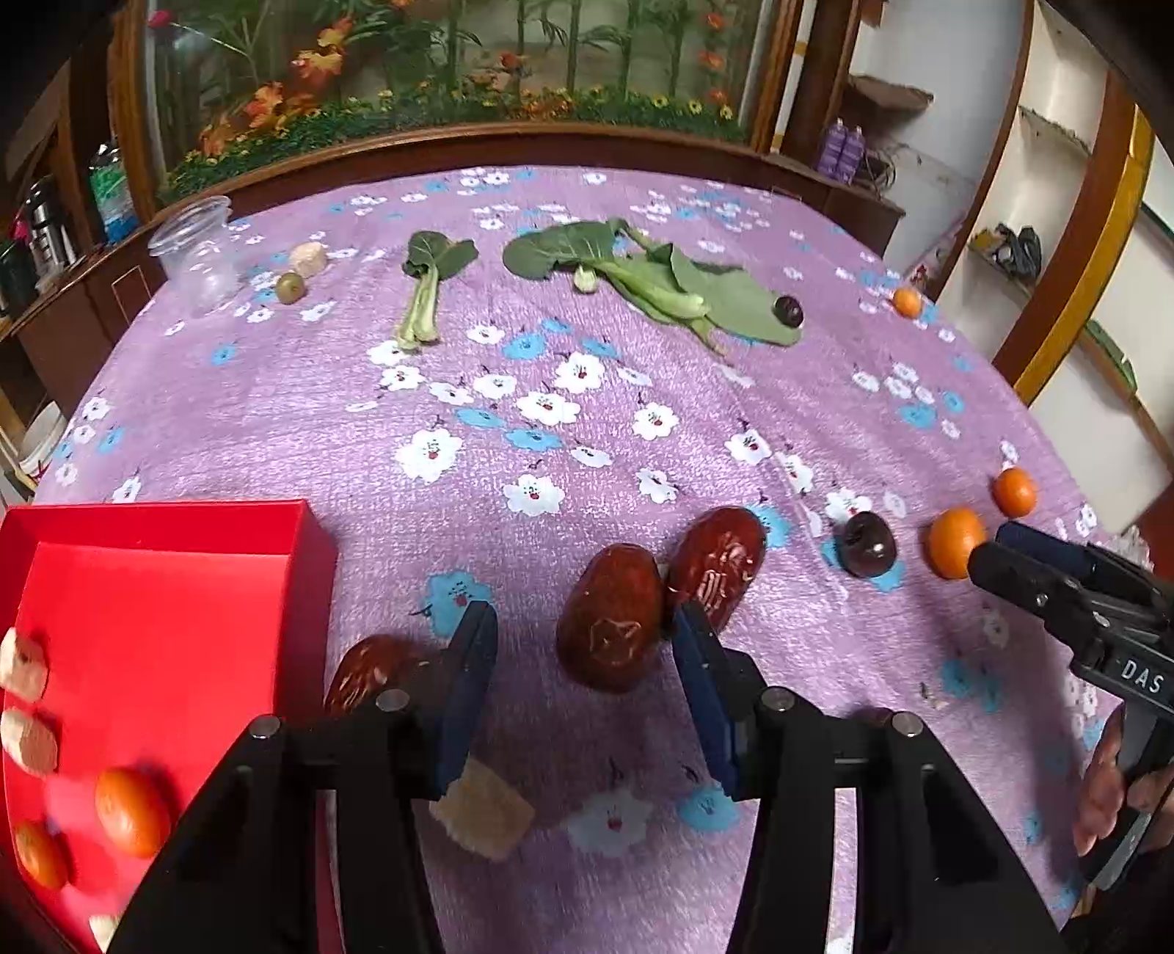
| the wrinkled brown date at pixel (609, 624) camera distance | 12.3 centimeters |
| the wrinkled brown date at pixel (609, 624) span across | 2.9 centimeters |
